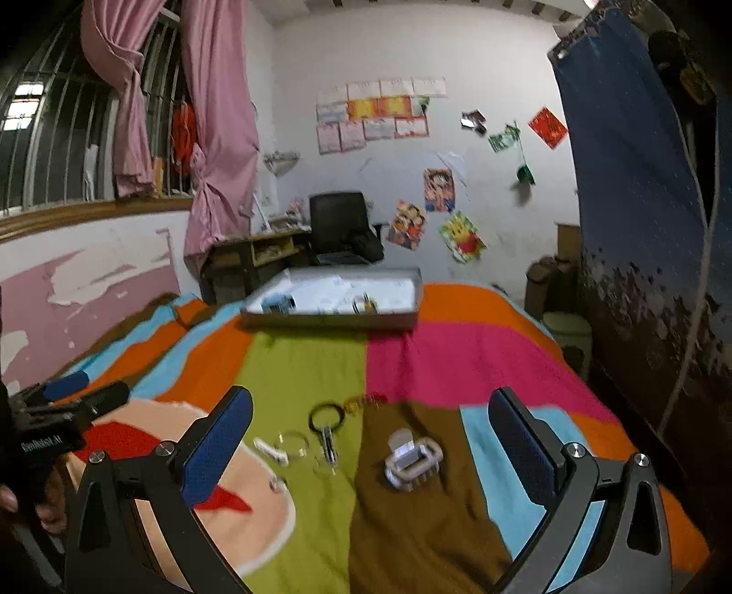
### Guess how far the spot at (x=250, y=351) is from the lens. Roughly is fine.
About 0.5 m

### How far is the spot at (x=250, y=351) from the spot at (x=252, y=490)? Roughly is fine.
About 0.3 m

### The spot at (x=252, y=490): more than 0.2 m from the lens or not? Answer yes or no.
Yes

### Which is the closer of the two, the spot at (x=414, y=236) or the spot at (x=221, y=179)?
The spot at (x=221, y=179)

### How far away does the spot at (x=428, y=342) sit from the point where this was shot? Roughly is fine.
About 0.5 m

